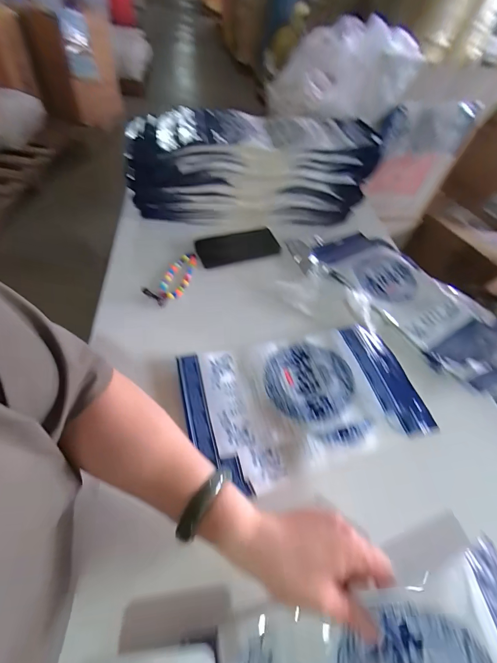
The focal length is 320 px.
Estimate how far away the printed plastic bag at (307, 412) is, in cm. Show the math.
Edge pixels: (189, 439), (398, 361)
Physical size ~ 31.0 cm
Apparent size = sqrt((398 - 189)**2 + (439 - 361)**2) = 223 px
Distance = focal length * physical size / apparent size = 320 * 31.0 / 223 = 44.5 cm
